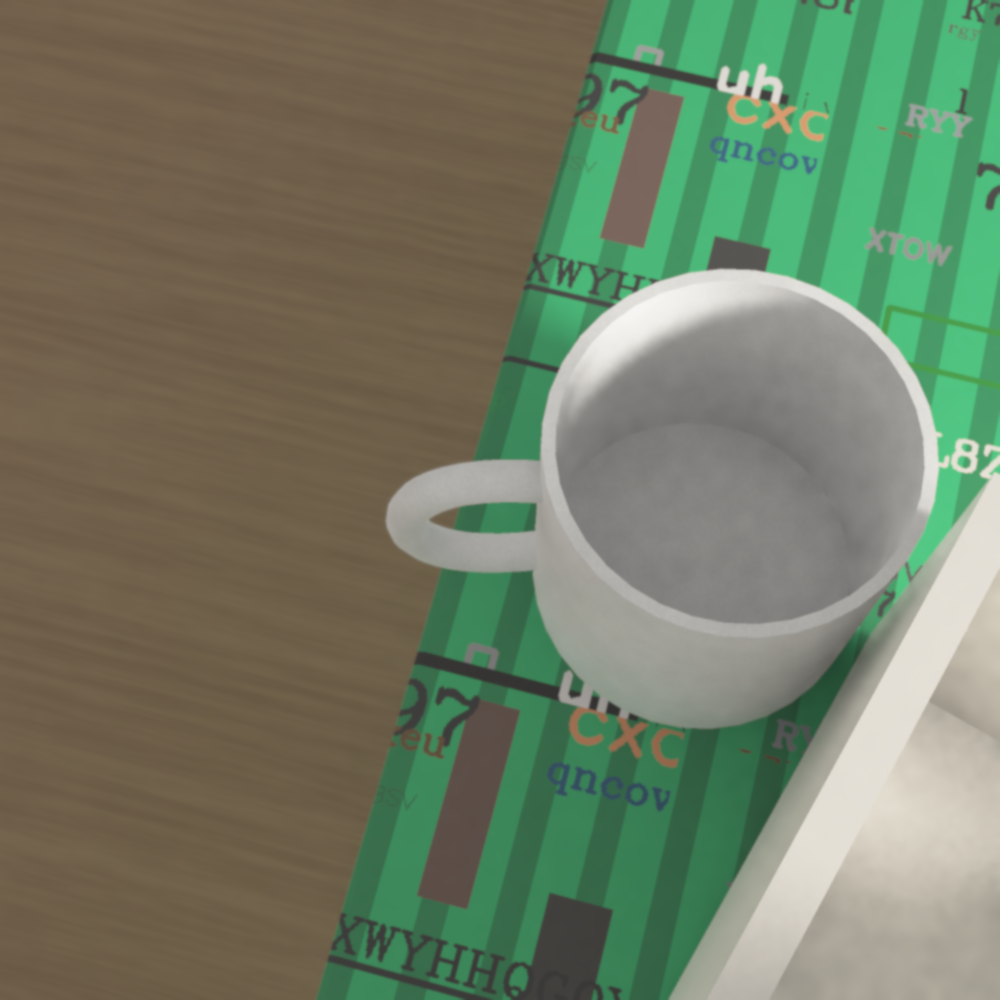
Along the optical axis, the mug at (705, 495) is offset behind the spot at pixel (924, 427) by 3.3 inches.
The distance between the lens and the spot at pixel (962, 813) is 17.2 inches.
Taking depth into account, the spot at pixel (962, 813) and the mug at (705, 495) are 4.2 inches apart.
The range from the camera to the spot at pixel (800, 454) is 18.3 inches.
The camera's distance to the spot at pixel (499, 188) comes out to 49.7 inches.
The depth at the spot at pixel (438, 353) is 47.9 inches.
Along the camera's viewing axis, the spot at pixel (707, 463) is 18.5 inches out.
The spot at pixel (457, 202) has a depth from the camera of 49.5 inches.
